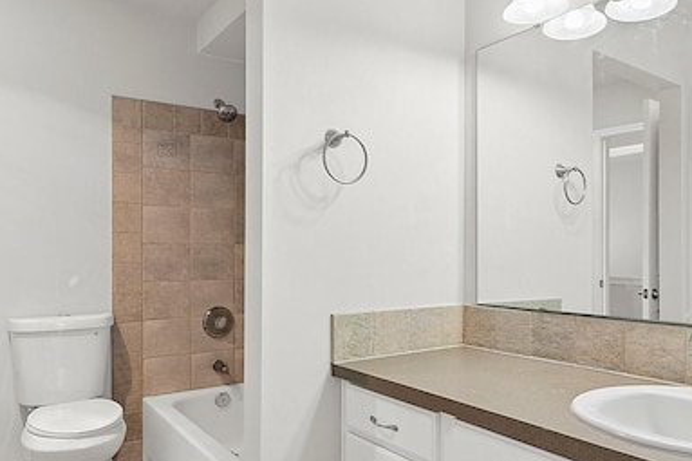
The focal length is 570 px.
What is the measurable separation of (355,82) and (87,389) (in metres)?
1.96

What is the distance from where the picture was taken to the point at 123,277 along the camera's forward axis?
3013 mm

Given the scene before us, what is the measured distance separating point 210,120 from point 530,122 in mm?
1927

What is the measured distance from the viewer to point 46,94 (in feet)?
9.40

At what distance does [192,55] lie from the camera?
10.8ft

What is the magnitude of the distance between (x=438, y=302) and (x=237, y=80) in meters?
2.00

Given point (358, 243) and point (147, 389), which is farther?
point (147, 389)

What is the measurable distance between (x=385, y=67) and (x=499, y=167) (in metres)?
0.56

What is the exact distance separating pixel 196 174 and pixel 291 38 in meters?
1.63

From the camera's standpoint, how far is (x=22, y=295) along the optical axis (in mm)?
2752

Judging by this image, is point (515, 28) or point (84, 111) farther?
point (84, 111)

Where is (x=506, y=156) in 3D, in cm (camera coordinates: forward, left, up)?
(214, -60, 27)

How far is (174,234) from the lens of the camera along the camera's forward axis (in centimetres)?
318

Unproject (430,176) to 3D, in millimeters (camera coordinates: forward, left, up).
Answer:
(2142, -319, 198)

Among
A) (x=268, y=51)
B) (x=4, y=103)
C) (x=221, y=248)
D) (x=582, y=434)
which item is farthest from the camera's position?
(x=221, y=248)

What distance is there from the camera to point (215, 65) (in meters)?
3.36

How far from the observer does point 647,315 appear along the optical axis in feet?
5.34

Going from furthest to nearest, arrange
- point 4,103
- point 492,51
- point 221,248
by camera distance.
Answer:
point 221,248 → point 4,103 → point 492,51

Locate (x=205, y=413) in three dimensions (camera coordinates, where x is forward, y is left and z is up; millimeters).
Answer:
(3123, 789, -1027)

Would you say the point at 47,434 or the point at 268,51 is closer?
the point at 268,51

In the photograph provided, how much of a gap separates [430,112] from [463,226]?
451 mm

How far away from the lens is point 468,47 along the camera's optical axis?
89.6 inches

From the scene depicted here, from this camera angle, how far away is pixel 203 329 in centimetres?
325
